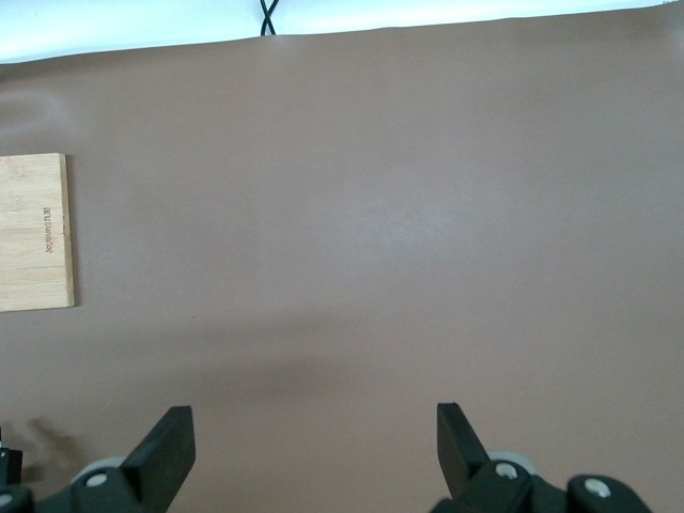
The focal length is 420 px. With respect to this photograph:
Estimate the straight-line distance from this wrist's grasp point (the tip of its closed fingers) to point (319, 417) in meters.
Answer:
0.51

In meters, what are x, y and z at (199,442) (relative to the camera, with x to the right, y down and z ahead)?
(-0.225, 0.287, 0.637)

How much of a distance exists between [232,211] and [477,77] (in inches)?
17.07

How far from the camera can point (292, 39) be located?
64.2 centimetres

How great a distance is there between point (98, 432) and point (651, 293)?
0.89m

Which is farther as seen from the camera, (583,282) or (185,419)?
(583,282)

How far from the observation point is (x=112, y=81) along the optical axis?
643 mm

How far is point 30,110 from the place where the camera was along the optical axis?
64.3 cm

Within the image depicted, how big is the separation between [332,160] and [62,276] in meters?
0.45

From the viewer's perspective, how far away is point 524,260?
63.8 centimetres

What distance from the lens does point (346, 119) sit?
641 millimetres

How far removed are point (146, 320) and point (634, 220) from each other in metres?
0.77

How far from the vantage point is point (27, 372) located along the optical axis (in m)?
0.64

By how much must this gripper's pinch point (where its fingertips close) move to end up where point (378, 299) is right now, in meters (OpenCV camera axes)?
(0.064, 0.004, 0.475)

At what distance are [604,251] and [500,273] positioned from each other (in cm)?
16.6

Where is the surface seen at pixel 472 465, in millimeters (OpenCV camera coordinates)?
(35, 57, 113)

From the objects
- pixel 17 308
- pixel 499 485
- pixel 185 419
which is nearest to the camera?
pixel 499 485

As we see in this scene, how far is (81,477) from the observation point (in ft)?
0.34

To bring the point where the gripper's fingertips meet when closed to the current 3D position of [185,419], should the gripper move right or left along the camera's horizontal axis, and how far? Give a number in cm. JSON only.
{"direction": "left", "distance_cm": 4.5}

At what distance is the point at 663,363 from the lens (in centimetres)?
63.6

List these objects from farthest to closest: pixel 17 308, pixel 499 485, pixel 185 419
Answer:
pixel 17 308, pixel 185 419, pixel 499 485

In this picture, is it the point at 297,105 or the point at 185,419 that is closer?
the point at 185,419

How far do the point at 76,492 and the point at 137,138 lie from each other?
65.0 centimetres

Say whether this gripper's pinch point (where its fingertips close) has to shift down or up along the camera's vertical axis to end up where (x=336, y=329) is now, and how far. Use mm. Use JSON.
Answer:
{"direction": "down", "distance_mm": 50}

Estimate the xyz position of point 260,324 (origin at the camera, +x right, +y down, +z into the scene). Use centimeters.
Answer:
(-13.0, 10.2, 63.9)

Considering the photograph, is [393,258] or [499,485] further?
[393,258]

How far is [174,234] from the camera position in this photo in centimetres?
64.1
